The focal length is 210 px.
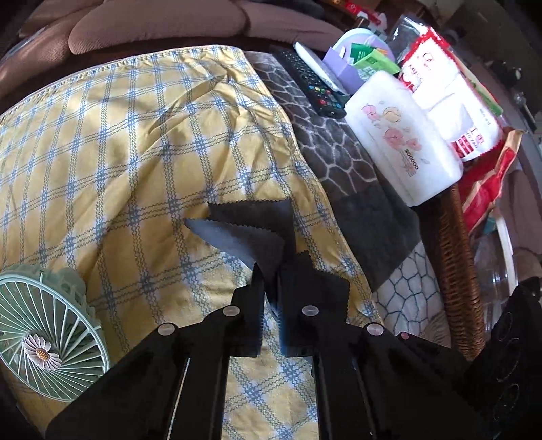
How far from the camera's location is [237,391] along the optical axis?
96mm

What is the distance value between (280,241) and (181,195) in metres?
0.074

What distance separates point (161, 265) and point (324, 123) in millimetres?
234

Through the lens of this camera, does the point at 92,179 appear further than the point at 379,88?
No

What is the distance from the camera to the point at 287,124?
0.195m

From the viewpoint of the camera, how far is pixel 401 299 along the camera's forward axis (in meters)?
0.173

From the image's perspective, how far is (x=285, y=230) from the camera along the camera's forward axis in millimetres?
137

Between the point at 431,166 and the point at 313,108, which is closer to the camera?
the point at 431,166

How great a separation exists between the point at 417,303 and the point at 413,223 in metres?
0.100

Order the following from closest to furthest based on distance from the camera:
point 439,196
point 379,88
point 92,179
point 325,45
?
1. point 92,179
2. point 379,88
3. point 439,196
4. point 325,45

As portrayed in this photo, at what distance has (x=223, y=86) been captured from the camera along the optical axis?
191 millimetres

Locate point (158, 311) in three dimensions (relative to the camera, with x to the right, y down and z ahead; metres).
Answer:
(-0.065, 0.055, 0.102)

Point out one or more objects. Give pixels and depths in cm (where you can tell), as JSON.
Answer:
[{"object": "grey patterned mat", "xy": [338, 159], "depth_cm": 21.5}, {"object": "purple box", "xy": [355, 51], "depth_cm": 23.1}, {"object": "black remote", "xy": [311, 85], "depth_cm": 23.9}, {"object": "white tissue pack", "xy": [403, 142], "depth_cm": 19.5}, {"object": "dark grey cleaning cloth", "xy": [250, 230], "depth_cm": 12.2}, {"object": "green handheld fan", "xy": [44, 335]}]

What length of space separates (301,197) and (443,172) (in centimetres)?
17.2

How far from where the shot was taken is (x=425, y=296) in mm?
187

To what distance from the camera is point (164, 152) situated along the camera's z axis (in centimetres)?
14.0

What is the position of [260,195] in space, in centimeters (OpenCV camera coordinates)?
(-0.7, -1.7, 15.4)

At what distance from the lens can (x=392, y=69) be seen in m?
0.235
